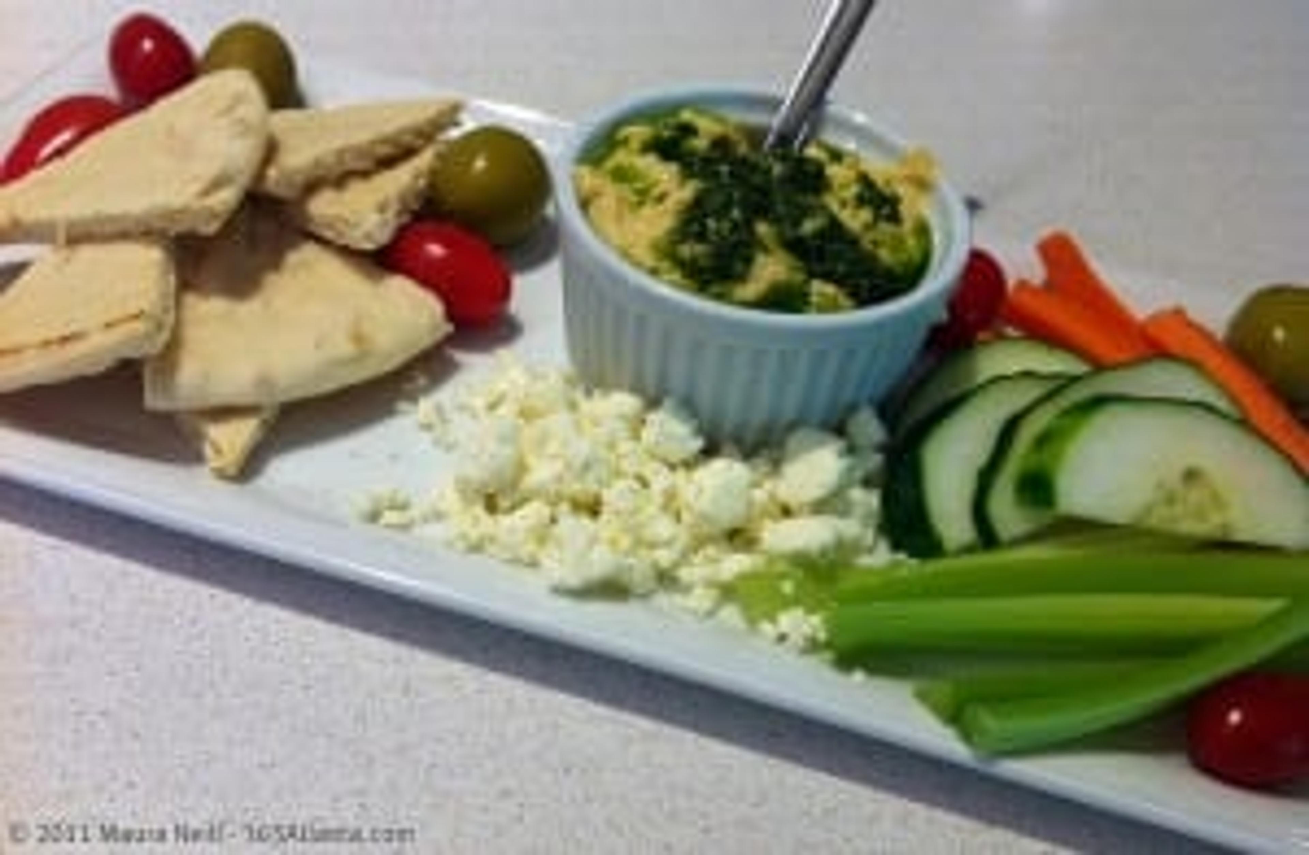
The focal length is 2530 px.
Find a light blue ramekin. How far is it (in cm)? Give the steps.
Position in the image: (728, 338)
Edges: (563, 279), (928, 326)
Size in pixels = √((928 − 563)² + (326 − 279)²) = 368 px
True size ≈ 7.5 cm
Depth = focal length × true size / size in pixels = 2530 × 7.5 / 368 = 51.6 cm
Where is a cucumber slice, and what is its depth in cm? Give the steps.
Position in the image: (1031, 423)
Edges: (973, 507), (1182, 360)
Size in pixels = √((1182 − 973)² + (507 − 360)²) = 256 px
True size ≈ 5.1 cm
Depth = focal length × true size / size in pixels = 2530 × 5.1 / 256 = 50.4 cm
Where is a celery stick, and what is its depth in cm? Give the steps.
Position in the image: (1038, 622)
Edges: (830, 630), (1278, 602)
Size in pixels = √((1278 − 830)² + (630 − 602)²) = 449 px
True size ≈ 8.4 cm
Depth = focal length × true size / size in pixels = 2530 × 8.4 / 449 = 47.3 cm
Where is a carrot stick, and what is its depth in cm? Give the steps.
Position in the image: (1067, 325)
Edges: (1006, 298), (1142, 357)
Size in pixels = √((1142 − 1006)² + (357 − 298)²) = 148 px
True size ≈ 3.3 cm
Depth = focal length × true size / size in pixels = 2530 × 3.3 / 148 = 56.4 cm
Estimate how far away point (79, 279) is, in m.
0.50
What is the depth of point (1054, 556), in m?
0.48
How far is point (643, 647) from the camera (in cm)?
46.9
